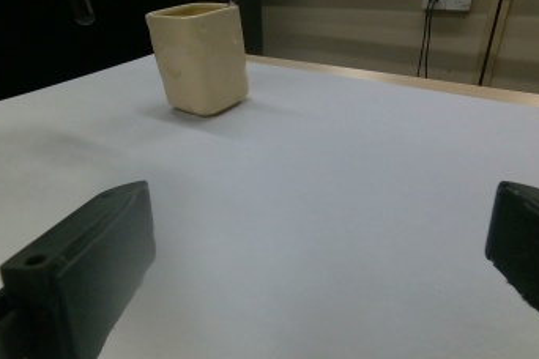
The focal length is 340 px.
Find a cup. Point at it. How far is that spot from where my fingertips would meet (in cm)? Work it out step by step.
Where the fingertips would meet: at (314, 189), depth ≈ 11.2 cm
Cup: at (194, 29), depth ≈ 33.7 cm
Ahead = object depth - fingertip depth = 33.7 - 11.2 = 22.5 cm
Right of the fingertips ≈ -10.1 cm
Down from the fingertips ≈ -14.5 cm
Straight-line distance = sqrt(ahead^2 + right^2 + down^2) = sqrt(22.5^2 + (-10.1)^2 + (-14.5)^2) = 28.6 cm
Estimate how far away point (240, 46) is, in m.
0.387
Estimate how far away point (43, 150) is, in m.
0.351
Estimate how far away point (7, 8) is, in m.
0.639
